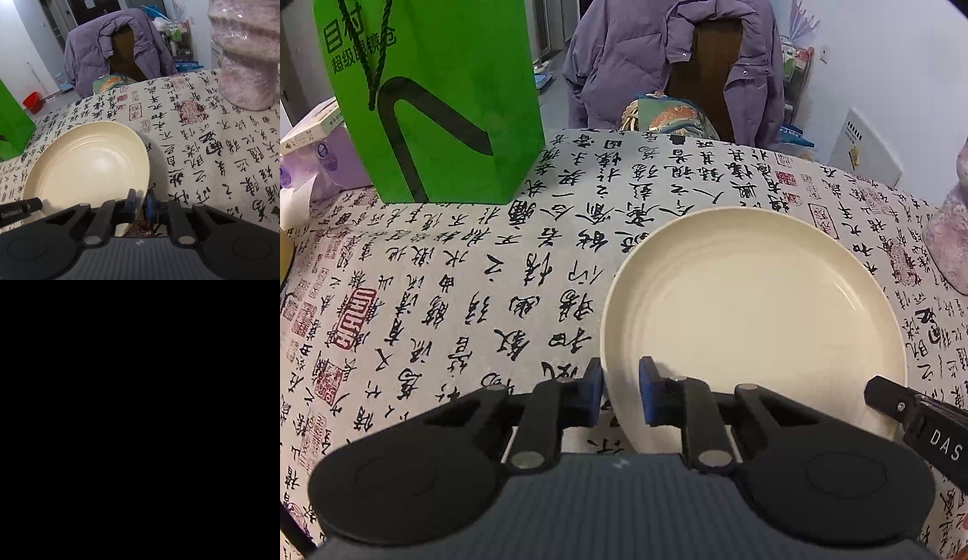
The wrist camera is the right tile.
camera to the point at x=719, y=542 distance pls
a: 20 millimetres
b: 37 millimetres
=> b
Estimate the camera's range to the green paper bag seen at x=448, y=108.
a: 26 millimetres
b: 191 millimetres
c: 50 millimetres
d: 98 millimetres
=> b
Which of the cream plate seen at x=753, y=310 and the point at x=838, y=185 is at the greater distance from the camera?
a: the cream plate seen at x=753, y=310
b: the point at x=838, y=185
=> b
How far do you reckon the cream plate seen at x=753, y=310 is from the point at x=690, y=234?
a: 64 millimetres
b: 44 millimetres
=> a
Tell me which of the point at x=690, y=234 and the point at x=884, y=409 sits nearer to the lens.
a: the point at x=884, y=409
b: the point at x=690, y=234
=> a
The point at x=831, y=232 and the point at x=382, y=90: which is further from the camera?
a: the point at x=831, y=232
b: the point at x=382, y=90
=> a
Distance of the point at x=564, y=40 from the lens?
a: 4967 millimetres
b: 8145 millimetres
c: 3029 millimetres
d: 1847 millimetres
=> c
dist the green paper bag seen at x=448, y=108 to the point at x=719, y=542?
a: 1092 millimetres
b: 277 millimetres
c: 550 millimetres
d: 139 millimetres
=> b
